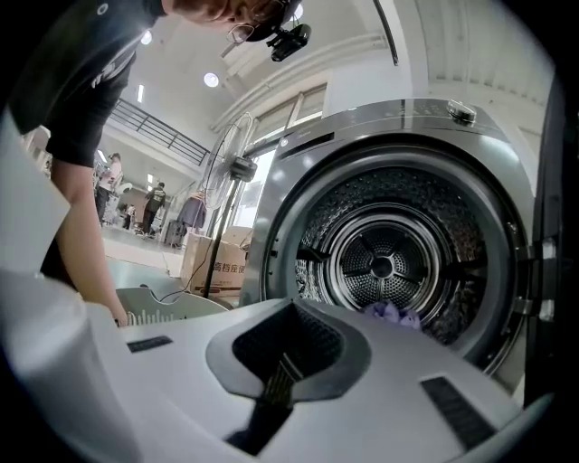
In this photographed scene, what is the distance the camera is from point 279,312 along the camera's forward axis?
0.279 ft

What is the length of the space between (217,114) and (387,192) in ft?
20.428

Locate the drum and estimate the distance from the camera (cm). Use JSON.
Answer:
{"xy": [388, 263], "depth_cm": 51.6}

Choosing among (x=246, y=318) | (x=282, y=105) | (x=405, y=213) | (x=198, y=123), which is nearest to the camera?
(x=246, y=318)

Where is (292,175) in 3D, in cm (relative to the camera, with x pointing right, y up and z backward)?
(0.3, 12.4, -30.1)

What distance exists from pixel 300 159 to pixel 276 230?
176 millimetres

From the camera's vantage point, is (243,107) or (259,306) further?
(243,107)

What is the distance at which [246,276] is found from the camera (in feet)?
1.029

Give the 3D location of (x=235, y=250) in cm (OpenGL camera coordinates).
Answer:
(-51.4, -18.6, -119.9)

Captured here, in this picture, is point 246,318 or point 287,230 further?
point 287,230

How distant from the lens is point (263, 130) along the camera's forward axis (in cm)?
312.5

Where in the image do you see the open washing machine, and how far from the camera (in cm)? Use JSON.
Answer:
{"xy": [298, 180], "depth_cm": 28.6}

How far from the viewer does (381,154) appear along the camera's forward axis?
0.669 ft

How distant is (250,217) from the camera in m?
2.211

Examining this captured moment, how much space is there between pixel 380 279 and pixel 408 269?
0.129 m

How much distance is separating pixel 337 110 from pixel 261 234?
196.6 centimetres

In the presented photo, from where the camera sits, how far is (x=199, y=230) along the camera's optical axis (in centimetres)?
310.6

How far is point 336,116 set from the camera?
273 millimetres

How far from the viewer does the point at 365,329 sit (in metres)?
0.057
